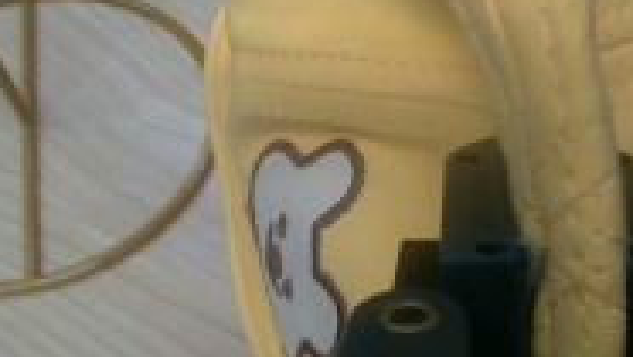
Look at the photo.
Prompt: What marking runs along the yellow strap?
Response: Lines of stitching

Prompt: Which would the camera see as farther away: the spot at pixel (604, 348) or the spot at pixel (83, 175)?
Response: The spot at pixel (83, 175).

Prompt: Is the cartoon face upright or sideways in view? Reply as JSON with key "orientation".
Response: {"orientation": "sideways"}

Prompt: How far is the spot at pixel (117, 164) away from the point seen at (559, 86)?
Response: ~28.1 cm.

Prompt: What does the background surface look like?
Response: It is a pale surface with a wood-like grain.

